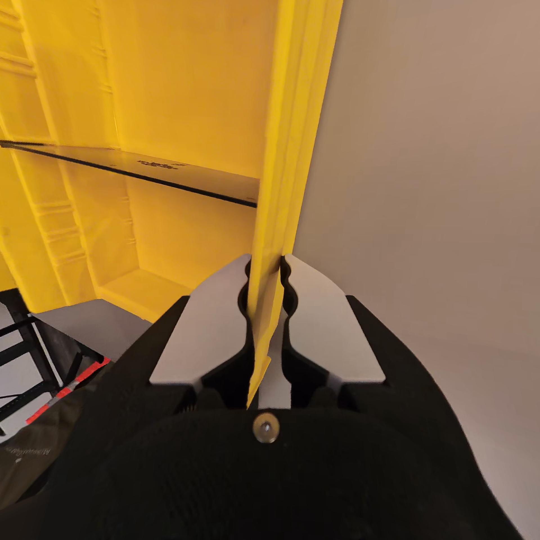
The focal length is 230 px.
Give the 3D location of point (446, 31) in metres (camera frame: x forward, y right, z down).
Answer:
(0.110, 0.085, -0.115)

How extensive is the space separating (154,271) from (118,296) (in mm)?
40

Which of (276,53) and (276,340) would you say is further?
(276,340)

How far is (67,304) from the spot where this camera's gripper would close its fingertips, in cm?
19.9

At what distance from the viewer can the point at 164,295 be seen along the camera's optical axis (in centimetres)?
22.9

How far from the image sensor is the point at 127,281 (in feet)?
0.771

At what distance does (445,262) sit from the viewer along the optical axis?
0.483 ft

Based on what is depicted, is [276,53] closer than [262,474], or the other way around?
[262,474]

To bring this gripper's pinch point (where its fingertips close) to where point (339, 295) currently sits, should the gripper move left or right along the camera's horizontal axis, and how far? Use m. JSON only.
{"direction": "right", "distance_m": 0.031}

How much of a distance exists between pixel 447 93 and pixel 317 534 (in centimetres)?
17.8

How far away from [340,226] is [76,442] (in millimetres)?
165

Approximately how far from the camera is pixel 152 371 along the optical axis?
6.6 centimetres

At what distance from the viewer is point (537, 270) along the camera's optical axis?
13.0 centimetres

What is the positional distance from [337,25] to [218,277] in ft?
0.476

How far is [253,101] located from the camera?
0.496 ft

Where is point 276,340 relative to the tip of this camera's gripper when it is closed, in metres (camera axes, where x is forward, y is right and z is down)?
(0.094, 0.009, 0.081)

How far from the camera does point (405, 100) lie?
0.410ft

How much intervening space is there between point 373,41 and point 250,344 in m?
0.166

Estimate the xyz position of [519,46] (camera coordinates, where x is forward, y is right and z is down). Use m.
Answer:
(0.103, 0.113, -0.101)

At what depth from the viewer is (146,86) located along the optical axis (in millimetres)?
174

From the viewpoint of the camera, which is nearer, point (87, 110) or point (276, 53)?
point (276, 53)

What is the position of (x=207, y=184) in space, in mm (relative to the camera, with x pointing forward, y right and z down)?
(134, -37, -51)

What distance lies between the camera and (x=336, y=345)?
74mm

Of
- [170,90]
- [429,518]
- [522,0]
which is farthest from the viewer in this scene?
[170,90]

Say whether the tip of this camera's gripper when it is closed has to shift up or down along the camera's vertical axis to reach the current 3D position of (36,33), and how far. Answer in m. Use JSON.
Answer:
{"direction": "up", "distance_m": 0.152}

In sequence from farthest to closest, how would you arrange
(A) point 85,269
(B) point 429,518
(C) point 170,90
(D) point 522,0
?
1. (A) point 85,269
2. (C) point 170,90
3. (D) point 522,0
4. (B) point 429,518

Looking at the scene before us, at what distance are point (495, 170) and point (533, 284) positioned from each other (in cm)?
7.2
